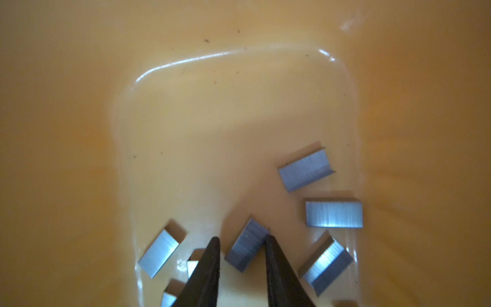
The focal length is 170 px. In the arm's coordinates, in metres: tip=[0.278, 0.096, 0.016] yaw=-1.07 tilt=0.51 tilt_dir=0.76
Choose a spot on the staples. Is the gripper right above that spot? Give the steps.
Staples: at (333, 214)
Spot straight below the gripper: (240, 247)
Offset right in the picture ≈ 0.048 m
Offset up in the picture ≈ 0.019 m
Picture right, in the arm's axes = (cos(yaw), sin(yaw)) = (cos(-1.07), sin(-1.07)) = (0.480, -0.877)
Picture up, in the arm's axes = (-sin(yaw), cos(yaw)) = (0.877, 0.480)
Move = offset right × picture right + offset up × picture up = 0.048 × (0.480, -0.877) + 0.019 × (0.877, 0.480) = (0.040, -0.033) m
Target = tip + move = (0.278, 0.096) + (0.040, -0.033) = (0.318, 0.063) m
Length of the move = √(0.040² + (-0.033)²) = 0.052 m
Lined up (within 0.02 m)? 0.052 ≥ 0.02, so no
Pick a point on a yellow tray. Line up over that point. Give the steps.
Yellow tray: at (79, 133)
Spot straight below the gripper: (240, 247)
Offset right in the picture ≈ -0.078 m
Offset up in the picture ≈ 0.057 m
Picture right, in the arm's axes = (cos(yaw), sin(yaw)) = (cos(-1.07), sin(-1.07)) = (0.480, -0.877)
Picture up, in the arm's axes = (-sin(yaw), cos(yaw)) = (0.877, 0.480)
Move = offset right × picture right + offset up × picture up = -0.078 × (0.480, -0.877) + 0.057 × (0.877, 0.480) = (0.013, 0.096) m
Target = tip + move = (0.278, 0.096) + (0.013, 0.096) = (0.291, 0.192) m
Length of the move = √(0.013² + 0.096²) = 0.097 m
Lined up already (within 0.02 m)? 0.097 ≥ 0.02, so no
